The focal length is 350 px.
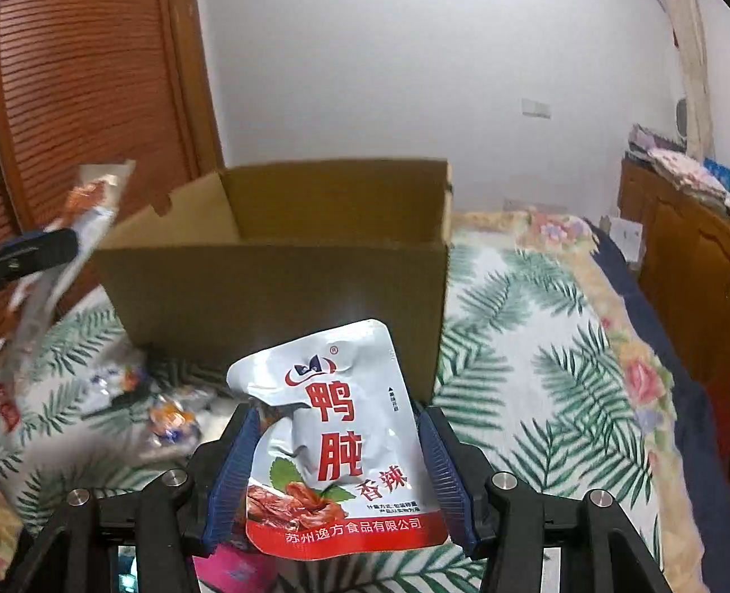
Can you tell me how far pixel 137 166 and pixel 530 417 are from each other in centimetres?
116.3

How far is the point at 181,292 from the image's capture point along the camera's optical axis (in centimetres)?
23.2

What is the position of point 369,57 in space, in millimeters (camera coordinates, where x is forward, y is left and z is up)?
(1619, -54, 1353)

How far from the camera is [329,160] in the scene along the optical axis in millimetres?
389

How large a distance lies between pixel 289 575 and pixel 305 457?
0.108 meters

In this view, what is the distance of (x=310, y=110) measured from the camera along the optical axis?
1866 mm

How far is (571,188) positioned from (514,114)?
1.838ft

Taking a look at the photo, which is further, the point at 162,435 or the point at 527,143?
the point at 527,143

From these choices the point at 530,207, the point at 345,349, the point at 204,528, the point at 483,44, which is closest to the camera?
the point at 204,528

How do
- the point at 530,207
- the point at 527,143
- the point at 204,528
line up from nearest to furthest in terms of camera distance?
the point at 204,528 < the point at 527,143 < the point at 530,207

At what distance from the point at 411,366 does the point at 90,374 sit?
0.324 meters

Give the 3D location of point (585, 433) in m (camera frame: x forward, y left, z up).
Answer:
(0.201, -0.164, -0.095)

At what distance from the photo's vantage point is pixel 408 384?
23.4cm

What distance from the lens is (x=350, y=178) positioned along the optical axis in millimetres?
393

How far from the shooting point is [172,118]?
38.63 inches

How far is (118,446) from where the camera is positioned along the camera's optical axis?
0.205m

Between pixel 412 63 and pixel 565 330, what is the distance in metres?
1.861

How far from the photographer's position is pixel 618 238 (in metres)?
1.515

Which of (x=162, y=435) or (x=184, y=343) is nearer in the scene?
(x=162, y=435)

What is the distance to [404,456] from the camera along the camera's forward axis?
10.6cm

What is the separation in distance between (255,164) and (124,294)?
24.2 centimetres

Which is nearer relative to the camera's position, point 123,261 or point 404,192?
point 123,261

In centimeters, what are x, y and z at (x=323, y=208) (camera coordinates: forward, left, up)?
(42.1, 5.0, 11.1)
